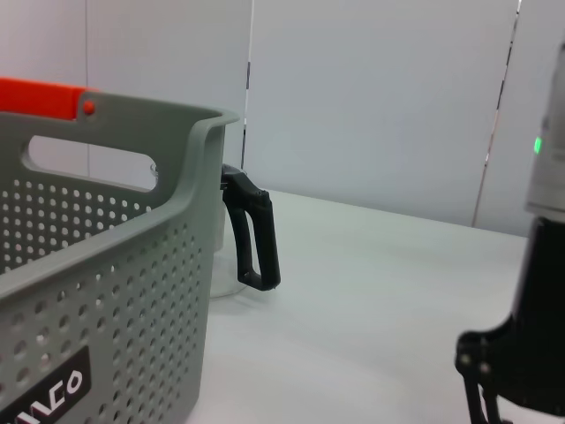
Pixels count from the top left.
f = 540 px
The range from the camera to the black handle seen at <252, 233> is 532 millimetres.
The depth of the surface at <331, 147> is 881 millimetres.
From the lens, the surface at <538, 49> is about 750 millimetres away.
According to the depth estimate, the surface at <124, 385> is 245 millimetres from the camera.
